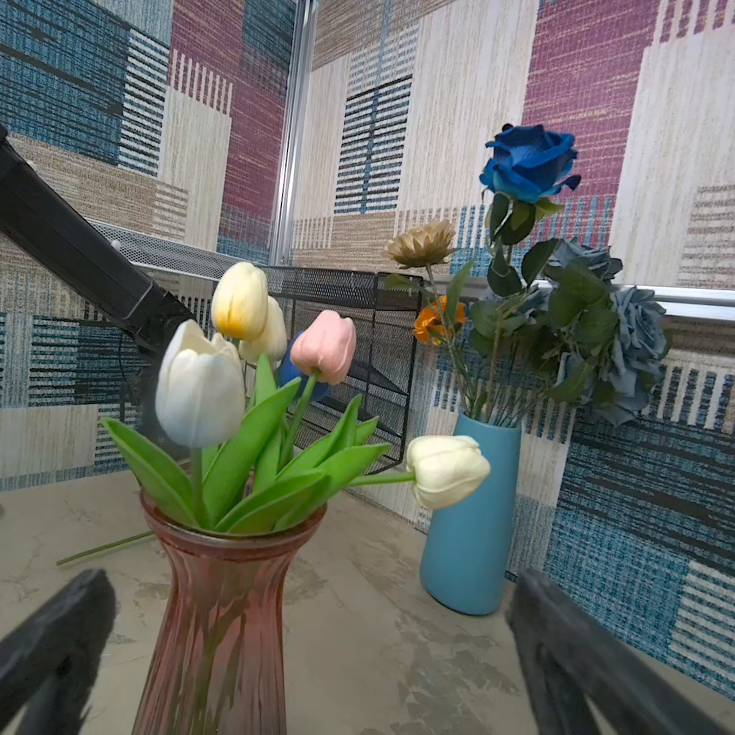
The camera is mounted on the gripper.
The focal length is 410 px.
As shown by the wrist cam, the gripper reaches the pink vase @ (232, 605) in aim by moving down.
The approach depth from the fingertips to the pink vase @ (232, 605) is about 6.8 centimetres.
The side-to-side move that centers the gripper on the pink vase @ (232, 605) is 3.6 centimetres left.
